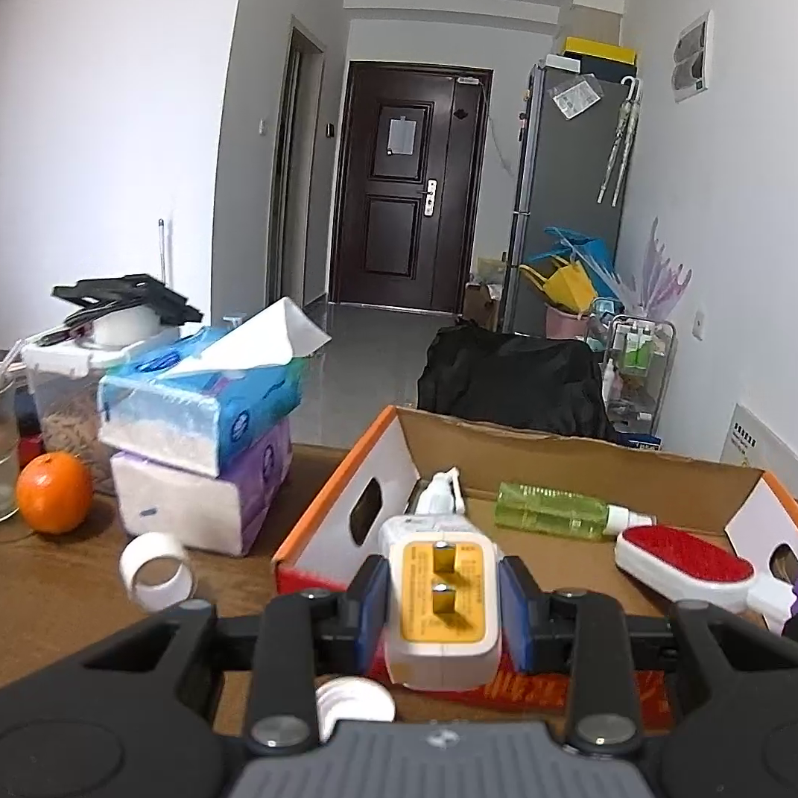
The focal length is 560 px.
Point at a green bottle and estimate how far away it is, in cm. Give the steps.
Position in the image: (525, 509)
Edges: (496, 503), (637, 525)
Size in the image = √((637 − 496)² + (525 − 503)²) = 143 px
Physical size ≈ 11.3 cm
Distance from the camera = focal length × physical size / size in the image = 560 × 11.3 / 143 = 44.3 cm
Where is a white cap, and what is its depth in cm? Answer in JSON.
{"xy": [621, 519], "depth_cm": 41.5}
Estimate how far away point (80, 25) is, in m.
1.83
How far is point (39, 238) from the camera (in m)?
2.30
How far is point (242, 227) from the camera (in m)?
2.71
